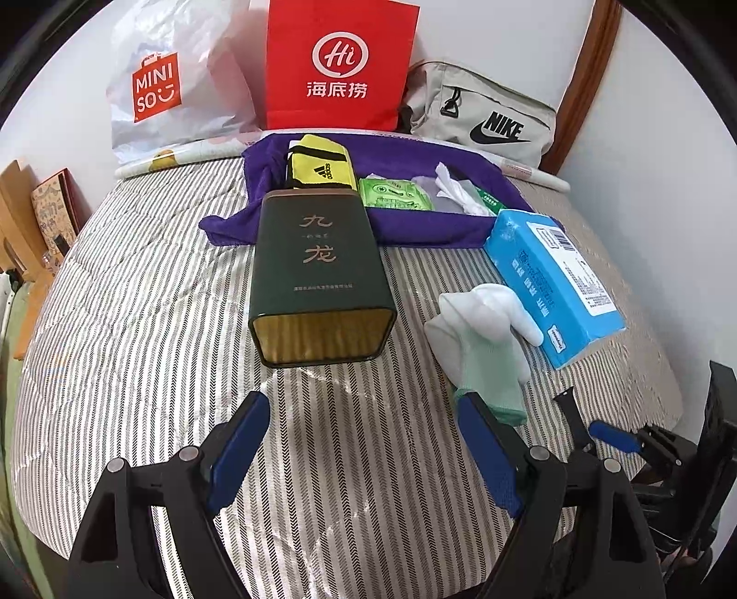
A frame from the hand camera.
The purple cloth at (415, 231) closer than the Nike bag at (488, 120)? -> Yes
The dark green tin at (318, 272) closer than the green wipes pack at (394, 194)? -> Yes
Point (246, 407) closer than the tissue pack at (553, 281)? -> Yes
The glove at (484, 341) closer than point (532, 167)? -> Yes
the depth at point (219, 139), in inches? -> 12.4 in
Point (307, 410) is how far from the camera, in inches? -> 6.8 in
